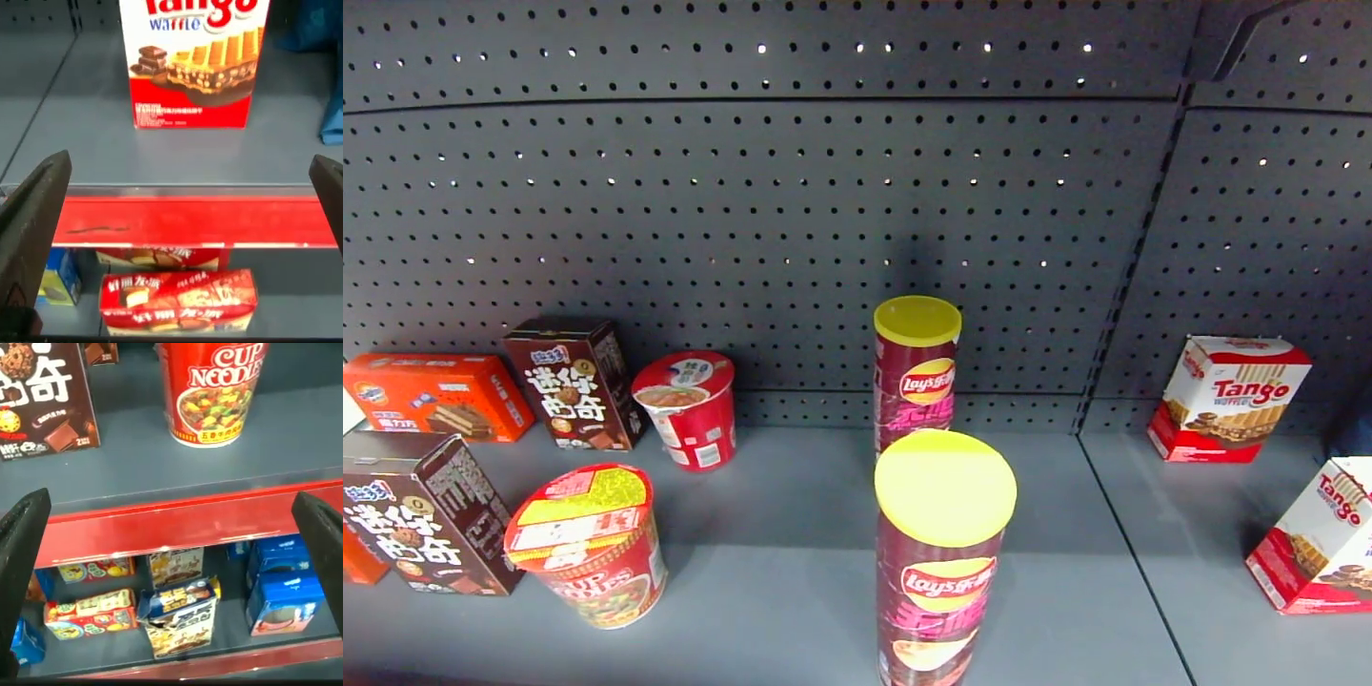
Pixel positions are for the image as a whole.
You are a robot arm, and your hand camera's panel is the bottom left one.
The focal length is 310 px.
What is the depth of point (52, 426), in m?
0.250
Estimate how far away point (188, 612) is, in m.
0.445
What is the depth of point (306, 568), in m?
0.508
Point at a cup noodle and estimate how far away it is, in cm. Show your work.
Pixel: (213, 390)
Edge pixels: (165, 395), (252, 395)
Apparent span = 252 - 165 = 87 px
True span: about 6.8 cm
Distance = focal length * true span / apparent span = 310 * 6.8 / 87 = 24.2 cm
